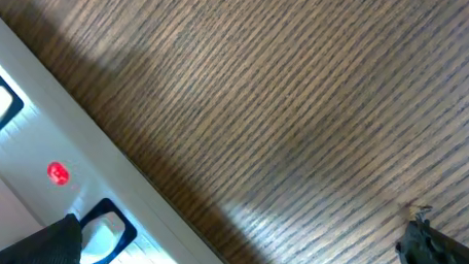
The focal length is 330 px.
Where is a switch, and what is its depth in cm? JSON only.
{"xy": [104, 229], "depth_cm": 10.1}
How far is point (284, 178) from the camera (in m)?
0.107
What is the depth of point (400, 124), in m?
0.095
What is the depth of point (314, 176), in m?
0.104
